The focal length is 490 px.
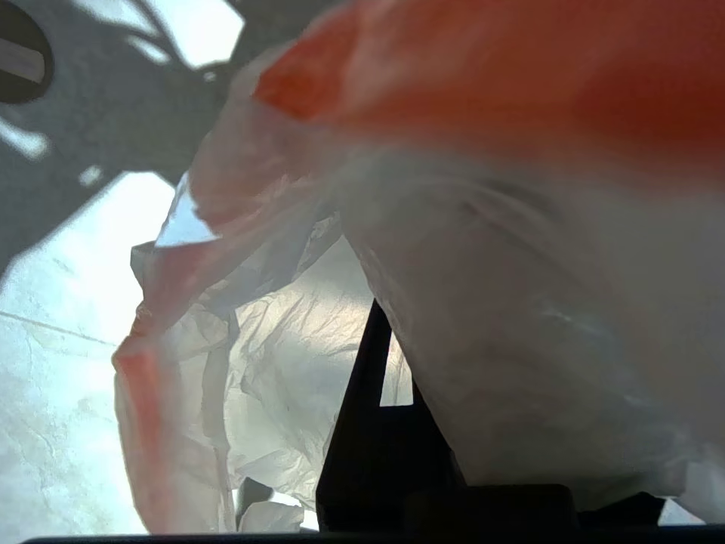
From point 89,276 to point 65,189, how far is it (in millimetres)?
66

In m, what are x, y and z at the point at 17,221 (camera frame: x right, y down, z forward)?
(-0.241, -0.035, 0.366)

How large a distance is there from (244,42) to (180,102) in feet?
0.190

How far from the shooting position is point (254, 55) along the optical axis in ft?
1.057

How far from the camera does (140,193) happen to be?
358 mm

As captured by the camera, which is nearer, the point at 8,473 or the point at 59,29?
the point at 59,29

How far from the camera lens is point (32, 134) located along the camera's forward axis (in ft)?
1.123

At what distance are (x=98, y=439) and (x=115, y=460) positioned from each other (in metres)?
0.025

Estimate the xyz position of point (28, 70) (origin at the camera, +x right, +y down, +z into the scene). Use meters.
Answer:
(-0.209, -0.126, 0.327)

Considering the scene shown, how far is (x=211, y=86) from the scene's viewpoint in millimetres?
329

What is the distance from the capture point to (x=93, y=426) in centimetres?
43.5

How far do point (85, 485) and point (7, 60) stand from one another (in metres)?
0.348

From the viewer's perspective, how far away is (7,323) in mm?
397

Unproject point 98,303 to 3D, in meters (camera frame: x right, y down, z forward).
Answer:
(-0.200, 0.024, 0.391)

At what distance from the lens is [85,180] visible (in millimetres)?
354

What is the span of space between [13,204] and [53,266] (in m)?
0.049

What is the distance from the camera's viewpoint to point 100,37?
0.318 m

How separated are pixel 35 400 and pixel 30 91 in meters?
0.246

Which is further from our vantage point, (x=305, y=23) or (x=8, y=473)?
(x=8, y=473)

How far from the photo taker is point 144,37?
0.318 metres
